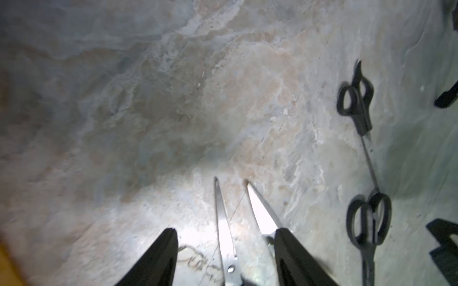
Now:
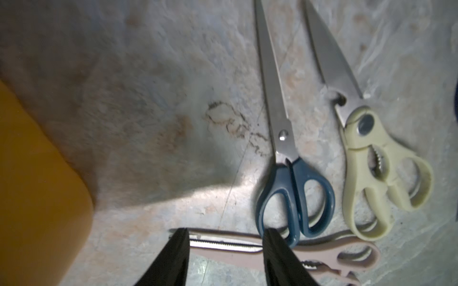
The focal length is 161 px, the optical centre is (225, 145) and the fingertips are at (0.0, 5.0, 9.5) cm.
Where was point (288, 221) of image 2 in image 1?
out of view
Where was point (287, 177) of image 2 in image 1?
out of view
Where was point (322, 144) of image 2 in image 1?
[261, 267]
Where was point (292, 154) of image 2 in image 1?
[237, 282]
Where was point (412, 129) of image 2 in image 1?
[323, 249]
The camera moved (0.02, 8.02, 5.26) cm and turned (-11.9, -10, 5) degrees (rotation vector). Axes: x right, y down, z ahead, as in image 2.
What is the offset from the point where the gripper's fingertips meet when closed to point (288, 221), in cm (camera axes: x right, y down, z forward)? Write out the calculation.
In image 1: out of view, so can't triangulate
Depth ~ 13.4 cm
Right of the camera ~ 5.2 cm
Down from the camera ~ 5.9 cm
From the fingertips = (right, down, depth) - fingertips = (5.2, 5.9, 13.4) - (0.0, 5.0, 9.5) = (5.2, 0.9, 3.9) cm
Is that point where the fingertips would close? no
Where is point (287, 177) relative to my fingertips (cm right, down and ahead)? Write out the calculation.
In image 1: out of view, so can't triangulate
Depth ~ 12.0 cm
Right of the camera ~ 4.6 cm
Down from the camera ~ 2.2 cm
From the fingertips = (right, down, depth) - fingertips = (4.6, 2.2, 12.0) - (0.0, 5.0, 9.5) = (4.6, -2.8, 2.5) cm
Is that point where the fingertips would close? no
